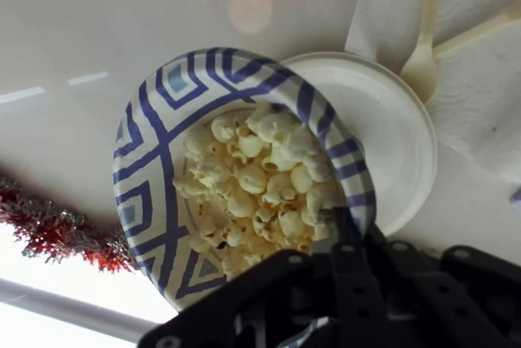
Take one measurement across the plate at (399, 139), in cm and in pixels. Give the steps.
Physical span: about 18.2 cm
Edges: (334, 52), (423, 204)
Apparent span = sqrt((423 - 334)^2 + (204 - 52)^2) = 176 px
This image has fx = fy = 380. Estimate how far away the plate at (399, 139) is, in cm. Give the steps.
Distance = focal length * physical span / apparent span = 380 * 18.2 / 176 = 39.3 cm
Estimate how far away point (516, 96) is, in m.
0.342
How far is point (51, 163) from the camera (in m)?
0.542
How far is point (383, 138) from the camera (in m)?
0.394
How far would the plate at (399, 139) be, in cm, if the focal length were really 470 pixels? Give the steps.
Distance = focal length * physical span / apparent span = 470 * 18.2 / 176 = 48.6 cm
